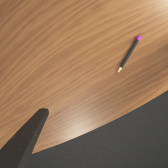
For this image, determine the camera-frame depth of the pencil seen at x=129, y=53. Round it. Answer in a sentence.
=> The camera is separated from the pencil seen at x=129, y=53 by 0.29 meters.
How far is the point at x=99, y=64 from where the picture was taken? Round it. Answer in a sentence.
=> The point at x=99, y=64 is at a depth of 0.31 meters.
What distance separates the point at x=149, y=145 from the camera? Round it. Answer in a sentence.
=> In this image, the depth of the point at x=149, y=145 is roughly 1.40 meters.
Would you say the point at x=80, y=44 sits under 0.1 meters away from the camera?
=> No
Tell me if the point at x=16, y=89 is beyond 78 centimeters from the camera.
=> No
